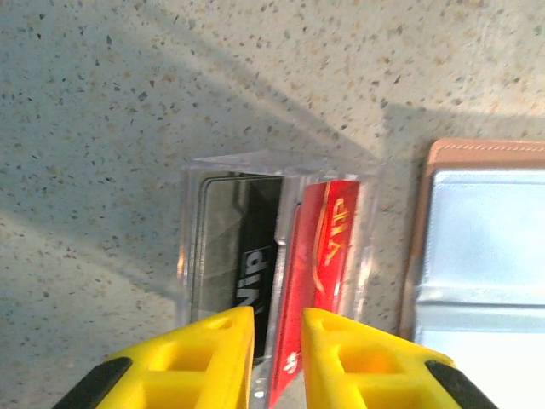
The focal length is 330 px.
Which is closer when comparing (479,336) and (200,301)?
(200,301)

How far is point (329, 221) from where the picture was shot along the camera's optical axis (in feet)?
0.441

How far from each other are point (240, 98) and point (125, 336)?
14.5 centimetres

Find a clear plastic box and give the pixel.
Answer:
(281,163)

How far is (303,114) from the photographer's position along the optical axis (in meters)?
0.157

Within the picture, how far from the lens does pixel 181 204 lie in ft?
0.549

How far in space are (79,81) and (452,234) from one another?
192 mm

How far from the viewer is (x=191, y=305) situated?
0.367 ft

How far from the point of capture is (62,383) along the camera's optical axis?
19.4cm

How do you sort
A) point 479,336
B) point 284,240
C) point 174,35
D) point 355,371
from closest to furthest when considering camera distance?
point 355,371, point 284,240, point 174,35, point 479,336

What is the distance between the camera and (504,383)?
0.176 meters

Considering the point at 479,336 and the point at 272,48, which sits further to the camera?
the point at 479,336

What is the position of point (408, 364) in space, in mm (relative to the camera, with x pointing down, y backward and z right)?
(30, -61, 25)

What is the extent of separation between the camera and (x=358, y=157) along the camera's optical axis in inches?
6.32

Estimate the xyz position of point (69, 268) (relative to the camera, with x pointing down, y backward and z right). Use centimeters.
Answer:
(3.5, -17.7, -10.9)

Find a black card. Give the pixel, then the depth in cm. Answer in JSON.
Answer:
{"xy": [256, 273], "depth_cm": 12.5}

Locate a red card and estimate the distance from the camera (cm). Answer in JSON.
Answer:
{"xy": [328, 247], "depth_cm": 13.9}

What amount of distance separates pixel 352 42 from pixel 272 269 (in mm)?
107

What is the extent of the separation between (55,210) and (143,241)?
48 millimetres

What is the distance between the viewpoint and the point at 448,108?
0.155 meters
